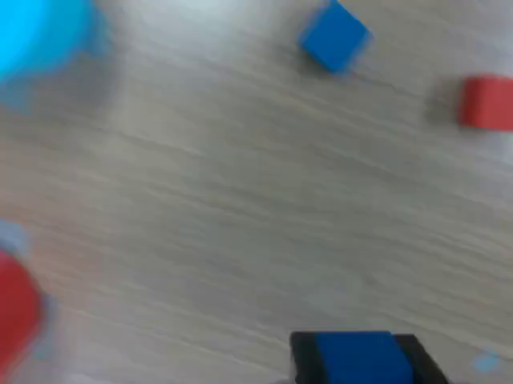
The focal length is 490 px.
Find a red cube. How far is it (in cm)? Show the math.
Location: (486, 103)
Edge pixels: (486, 74), (486, 129)
Size in pixels = 129 - 74 = 55 px
Real size ≈ 2.7 cm
Distance from the camera = focal length * real size / size in pixels = 490 * 2.7 / 55 = 24.1 cm
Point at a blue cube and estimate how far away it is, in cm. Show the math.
Location: (335, 36)
Edge pixels: (315, 20), (354, 53)
Size in pixels = sqrt((354 - 315)^2 + (53 - 20)^2) = 51 px
Real size ≈ 2.5 cm
Distance from the camera = focal length * real size / size in pixels = 490 * 2.5 / 51 = 24.0 cm
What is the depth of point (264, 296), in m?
0.298
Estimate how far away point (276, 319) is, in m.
0.301
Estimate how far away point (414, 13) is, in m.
0.259
